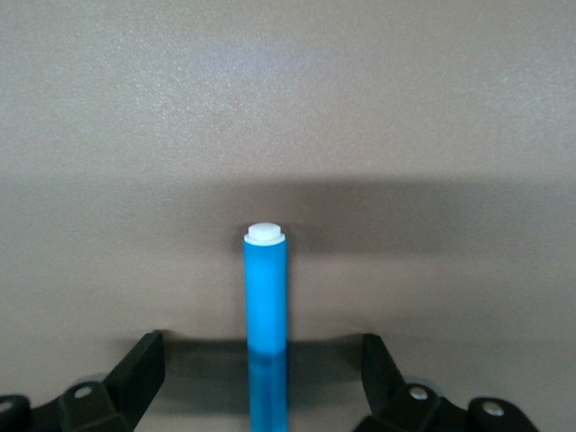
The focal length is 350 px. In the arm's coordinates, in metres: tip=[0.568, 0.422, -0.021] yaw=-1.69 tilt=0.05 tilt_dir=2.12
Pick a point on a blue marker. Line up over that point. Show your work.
Blue marker: pixel (265, 240)
Spot straight below the gripper: (267, 344)
Offset right in the image ≈ 0.003 m
Offset up in the image ≈ 0.057 m
Image right, in the arm's axes = (cos(yaw), sin(yaw)) = (cos(-1.69), sin(-1.69)) = (-0.119, -0.993)
Image up, in the arm's axes = (-sin(yaw), cos(yaw)) = (0.993, -0.119)
Move = offset right · image right + offset up · image up = 0.003 · (-0.119, -0.993) + 0.057 · (0.993, -0.119) = (0.056, -0.010) m
New position = tip + move = (0.568, 0.422) + (0.056, -0.010) = (0.624, 0.412) m
Length of the move = √(0.056² + (-0.010)²) = 0.057 m
Lined up to begin with (within 0.02 m)? 0.057 ≥ 0.02, so no
